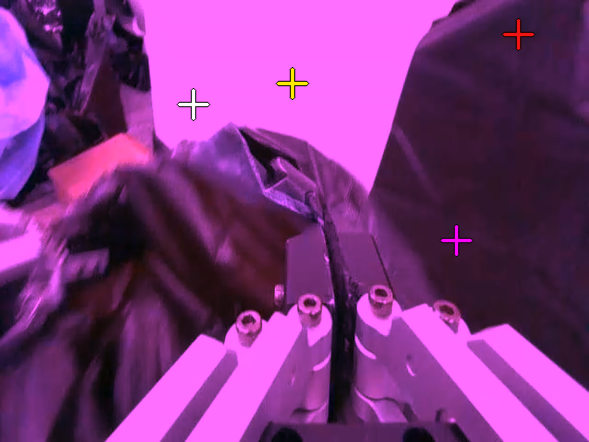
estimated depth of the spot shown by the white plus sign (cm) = 65.5
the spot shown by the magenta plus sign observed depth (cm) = 34.8
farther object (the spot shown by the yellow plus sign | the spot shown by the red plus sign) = spot shown by the yellow plus sign
